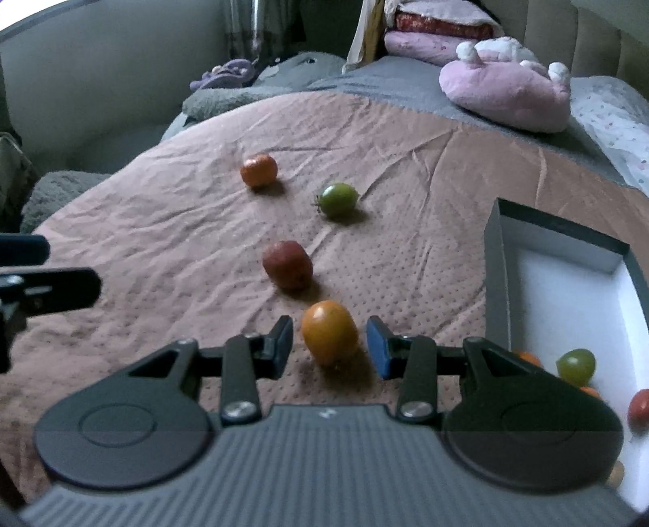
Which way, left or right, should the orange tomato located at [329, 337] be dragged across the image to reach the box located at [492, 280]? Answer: right
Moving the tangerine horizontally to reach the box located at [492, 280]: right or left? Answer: right
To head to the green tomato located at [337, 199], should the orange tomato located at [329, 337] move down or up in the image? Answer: up
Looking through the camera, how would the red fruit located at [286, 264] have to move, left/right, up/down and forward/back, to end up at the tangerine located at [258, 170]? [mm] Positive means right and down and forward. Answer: [-44, -91, +92]
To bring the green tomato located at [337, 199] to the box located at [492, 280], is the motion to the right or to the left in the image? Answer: right
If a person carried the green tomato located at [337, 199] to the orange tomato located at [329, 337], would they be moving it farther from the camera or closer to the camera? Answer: closer
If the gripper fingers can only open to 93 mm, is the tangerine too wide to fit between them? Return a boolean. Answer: false
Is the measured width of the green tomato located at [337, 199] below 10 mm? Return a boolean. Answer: false
